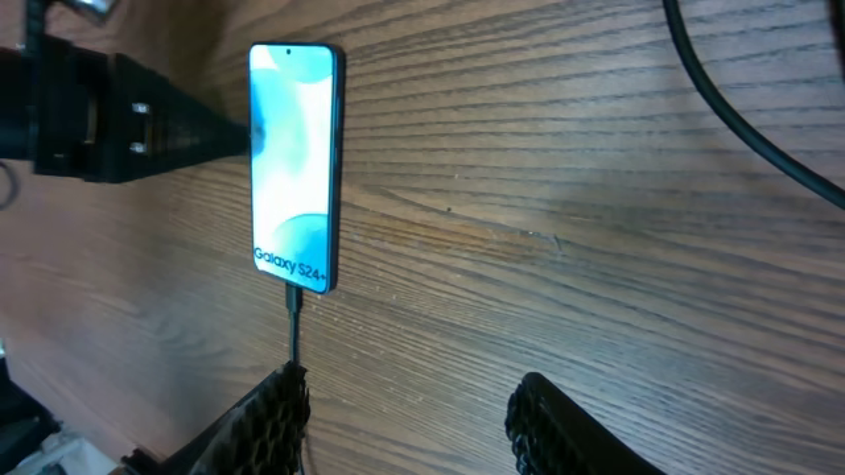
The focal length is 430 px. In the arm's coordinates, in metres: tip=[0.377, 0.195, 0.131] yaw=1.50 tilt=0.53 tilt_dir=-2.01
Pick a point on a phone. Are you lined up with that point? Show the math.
Phone: pixel (295, 67)
Going straight down, the gripper lands at: (552, 246)
Error right in the picture: about -0.158 m
Error up in the picture: about 0.092 m
Picture right, in the arm's axes = (cos(yaw), sin(yaw)) = (cos(1.50), sin(1.50)) = (0.071, 0.997)
Picture up, in the arm's axes = (-sin(yaw), cos(yaw)) = (-0.997, 0.071)
Move = error right * picture right + error up * picture up = -0.158 * (0.071, 0.997) + 0.092 * (-0.997, 0.071) = (-0.103, -0.151) m
Goal = tip + move = (0.377, 0.195) + (-0.103, -0.151) = (0.274, 0.044) m
Distance to move = sqrt((-0.103)^2 + (-0.151)^2) = 0.183 m
Lined up (within 0.02 m)? 0.183 >= 0.02, so no
